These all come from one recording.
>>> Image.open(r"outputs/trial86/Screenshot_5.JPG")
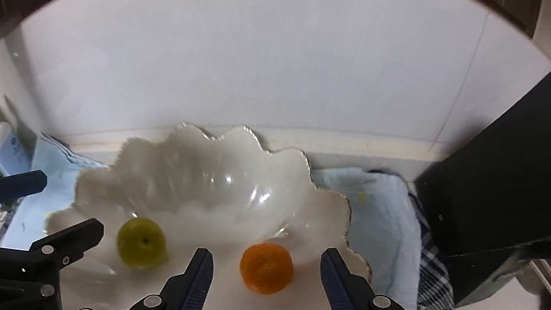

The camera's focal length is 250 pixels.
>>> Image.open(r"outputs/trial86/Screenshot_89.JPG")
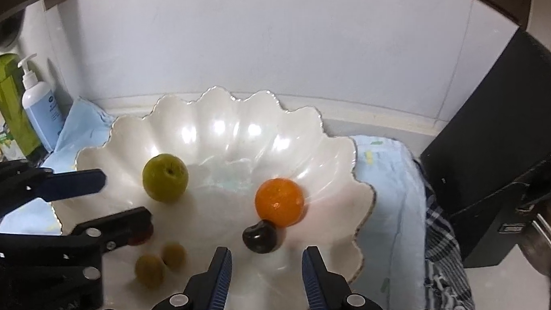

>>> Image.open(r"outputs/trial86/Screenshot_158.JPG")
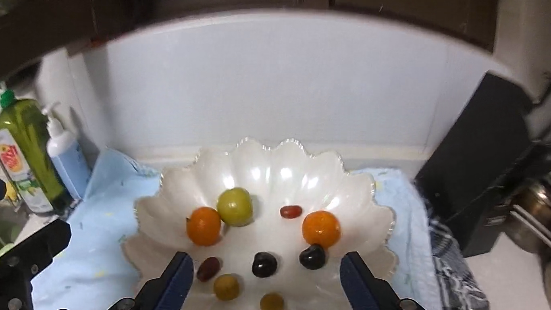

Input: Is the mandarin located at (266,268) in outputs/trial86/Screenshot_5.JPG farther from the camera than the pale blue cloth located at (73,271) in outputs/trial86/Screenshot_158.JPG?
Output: Nope.
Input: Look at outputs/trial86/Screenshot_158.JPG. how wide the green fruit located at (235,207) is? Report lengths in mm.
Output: Around 43 mm.
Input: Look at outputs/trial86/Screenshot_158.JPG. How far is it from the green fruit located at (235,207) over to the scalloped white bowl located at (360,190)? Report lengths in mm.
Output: Around 150 mm.
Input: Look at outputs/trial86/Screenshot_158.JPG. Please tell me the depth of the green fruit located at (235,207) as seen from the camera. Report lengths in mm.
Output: Around 287 mm.
